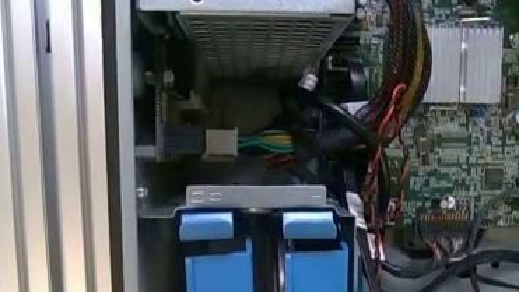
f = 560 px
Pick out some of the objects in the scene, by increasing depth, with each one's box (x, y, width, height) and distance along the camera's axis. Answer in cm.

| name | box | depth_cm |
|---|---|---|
| multicolored wire bundle | [238, 129, 56, 26] | 24.7 |
| silver heatsink | [424, 24, 80, 81] | 30.6 |
| black cable | [381, 257, 67, 24] | 31.8 |

